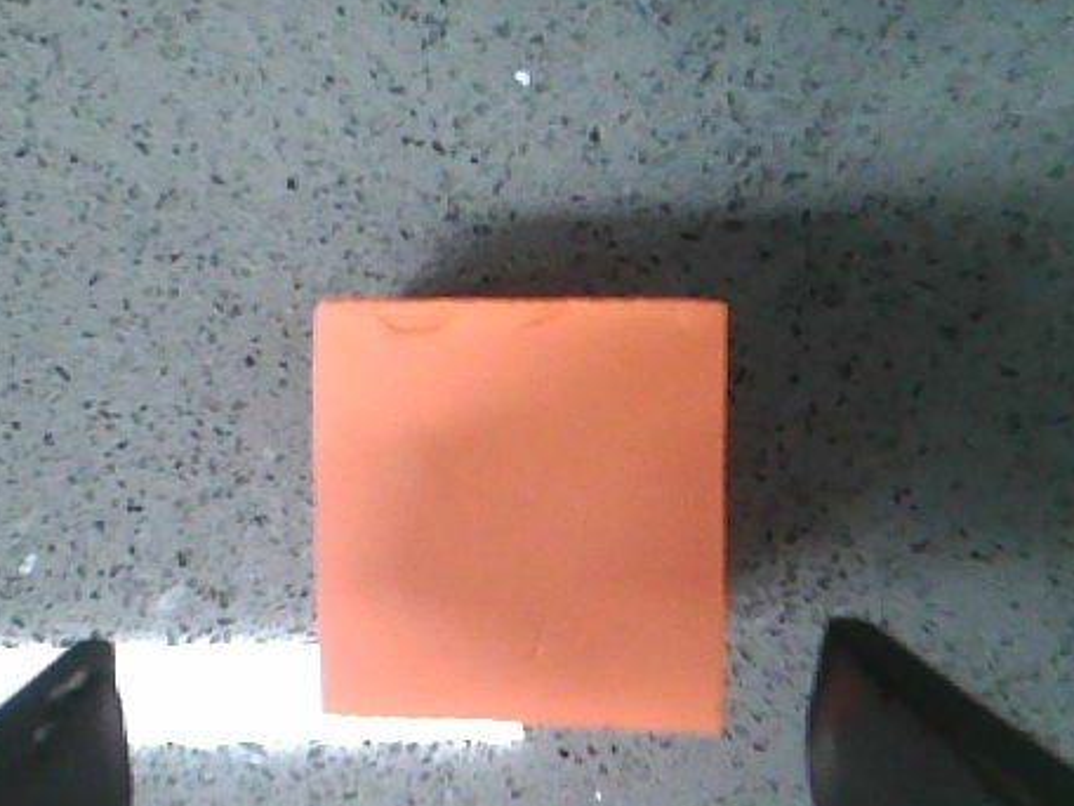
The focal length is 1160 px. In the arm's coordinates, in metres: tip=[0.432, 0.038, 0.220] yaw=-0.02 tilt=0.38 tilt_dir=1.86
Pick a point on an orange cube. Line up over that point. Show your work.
Orange cube: pixel (524, 451)
Going straight down, the gripper lands at: (534, 624)
Offset right in the image: about 0.000 m
Offset up in the image: about 0.025 m
Image right, in the arm's axes = (cos(yaw), sin(yaw)) = (cos(-0.02), sin(-0.02)) = (1.000, -0.020)
Image up, in the arm's axes = (-sin(yaw), cos(yaw)) = (0.020, 1.000)
Move = offset right * image right + offset up * image up = 0.000 * (1.000, -0.020) + 0.025 * (0.020, 1.000) = (0.001, 0.025) m
Goal = tip + move = (0.432, 0.038) + (0.001, 0.025) = (0.433, 0.063) m
Distance to move = sqrt(0.001^2 + 0.025^2) = 0.025 m
Lined up before the move (within 0.02 m)? 0.025 >= 0.02, so no
